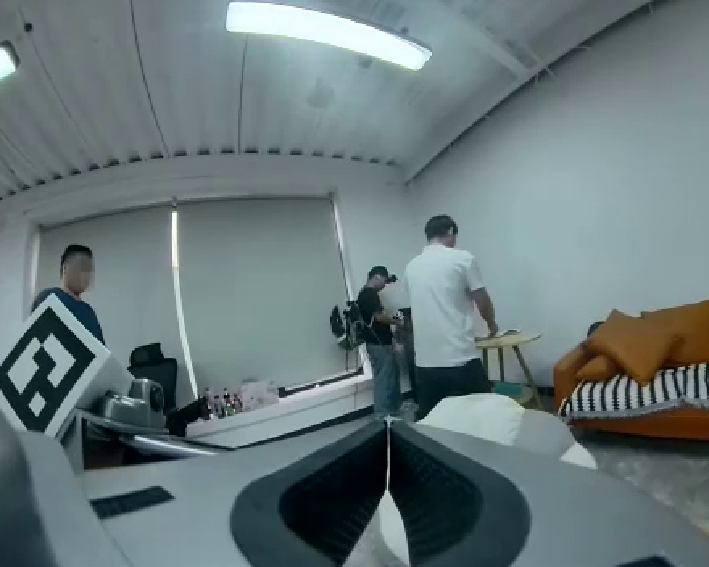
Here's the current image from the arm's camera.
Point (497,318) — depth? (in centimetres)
I'd say 208.4 centimetres.
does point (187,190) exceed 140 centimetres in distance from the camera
Yep
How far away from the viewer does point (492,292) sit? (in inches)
83.6 inches or so.
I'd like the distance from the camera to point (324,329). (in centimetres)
259.7 centimetres or so.
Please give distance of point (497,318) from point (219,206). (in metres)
~3.009 metres
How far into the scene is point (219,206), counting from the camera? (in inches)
Depth: 94.4 inches.
